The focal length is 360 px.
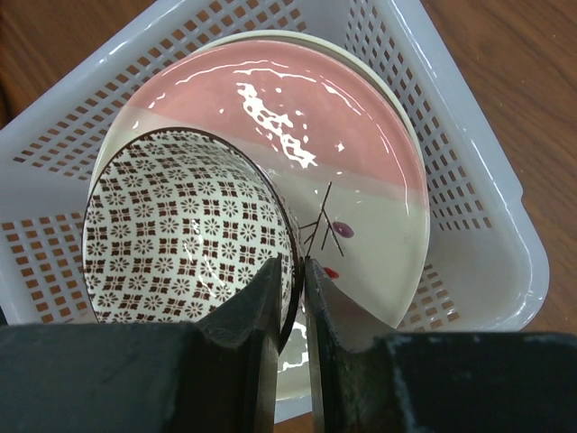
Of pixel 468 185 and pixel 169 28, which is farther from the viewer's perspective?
pixel 169 28

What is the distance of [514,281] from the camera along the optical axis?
0.589 ft

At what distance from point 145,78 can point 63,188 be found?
0.475ft

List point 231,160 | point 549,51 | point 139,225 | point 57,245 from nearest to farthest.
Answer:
point 231,160 → point 139,225 → point 549,51 → point 57,245

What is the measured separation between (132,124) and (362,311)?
0.200m

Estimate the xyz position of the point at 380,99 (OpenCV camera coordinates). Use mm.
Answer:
(44, -64, 186)

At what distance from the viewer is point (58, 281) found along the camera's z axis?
29.8cm

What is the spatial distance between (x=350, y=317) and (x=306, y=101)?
0.148m

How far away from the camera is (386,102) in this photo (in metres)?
0.186

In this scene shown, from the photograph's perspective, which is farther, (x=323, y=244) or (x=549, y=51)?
(x=549, y=51)

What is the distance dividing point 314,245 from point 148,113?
0.441 ft

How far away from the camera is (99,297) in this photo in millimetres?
170

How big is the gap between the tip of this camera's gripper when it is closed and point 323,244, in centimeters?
5.5

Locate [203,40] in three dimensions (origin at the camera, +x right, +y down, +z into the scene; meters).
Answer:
(-0.065, -0.128, 0.248)

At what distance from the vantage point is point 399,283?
190 millimetres

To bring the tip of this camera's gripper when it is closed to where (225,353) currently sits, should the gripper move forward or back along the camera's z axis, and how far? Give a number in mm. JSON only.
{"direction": "back", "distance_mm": 105}

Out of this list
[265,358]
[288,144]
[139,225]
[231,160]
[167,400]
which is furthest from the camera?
[288,144]

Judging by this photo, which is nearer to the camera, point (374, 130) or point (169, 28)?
point (374, 130)

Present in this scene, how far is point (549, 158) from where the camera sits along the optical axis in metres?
0.259

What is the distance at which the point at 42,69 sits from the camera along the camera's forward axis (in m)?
0.379

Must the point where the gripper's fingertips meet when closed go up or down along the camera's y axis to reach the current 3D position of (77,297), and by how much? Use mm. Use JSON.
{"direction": "down", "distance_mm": 48}

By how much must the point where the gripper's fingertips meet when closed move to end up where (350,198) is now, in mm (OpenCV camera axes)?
(32, -31, 48)

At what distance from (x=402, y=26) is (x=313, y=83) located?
0.054 meters

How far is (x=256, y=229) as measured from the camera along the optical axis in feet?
0.599

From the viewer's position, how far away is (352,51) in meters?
0.263

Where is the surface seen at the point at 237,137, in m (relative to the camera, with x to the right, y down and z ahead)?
(-0.035, -0.051, 0.212)

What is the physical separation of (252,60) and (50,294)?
0.249 metres
